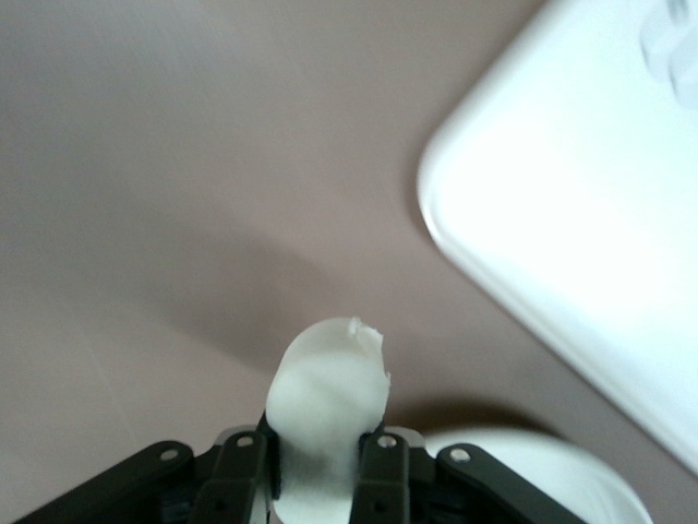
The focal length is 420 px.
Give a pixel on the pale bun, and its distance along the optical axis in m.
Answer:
(328, 376), 0.126 m

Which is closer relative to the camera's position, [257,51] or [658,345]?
[257,51]

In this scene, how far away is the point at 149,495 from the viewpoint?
0.325 feet

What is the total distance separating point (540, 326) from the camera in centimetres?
20.4

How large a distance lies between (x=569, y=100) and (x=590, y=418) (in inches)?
6.30

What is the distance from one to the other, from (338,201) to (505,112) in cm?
8.2

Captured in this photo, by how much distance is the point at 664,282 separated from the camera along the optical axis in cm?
19.9

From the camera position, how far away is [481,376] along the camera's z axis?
0.216 meters

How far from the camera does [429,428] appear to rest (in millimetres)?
221

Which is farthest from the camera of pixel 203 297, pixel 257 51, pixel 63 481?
pixel 63 481

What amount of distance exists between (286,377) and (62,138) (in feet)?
0.509

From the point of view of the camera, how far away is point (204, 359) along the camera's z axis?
8.36 inches

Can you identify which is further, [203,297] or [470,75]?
[203,297]

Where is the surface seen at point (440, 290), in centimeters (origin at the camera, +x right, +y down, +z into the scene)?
(4.3, 1.2, 20.6)

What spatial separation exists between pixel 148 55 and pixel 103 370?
0.501 ft

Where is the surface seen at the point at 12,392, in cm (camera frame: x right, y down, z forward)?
(-17.5, 6.5, 21.5)

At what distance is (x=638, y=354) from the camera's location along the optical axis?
206 millimetres

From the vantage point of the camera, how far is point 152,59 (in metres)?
0.181
